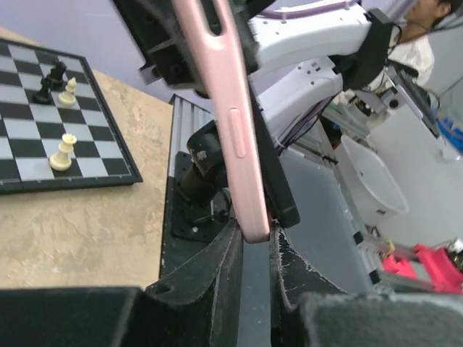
- sideways move needed to align with the chessboard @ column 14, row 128, in inches? Round it. Don't use digits.
- Fourteen inches left
- you're the gripper. is the pink phone case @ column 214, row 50 less than 8 inches from your fingertips? Reply YES or NO.
- YES
- Robot, how far forward along the gripper's pointing direction is the chessboard from your fingertips, in inches? Round it. Don't use digits.
- Ten inches
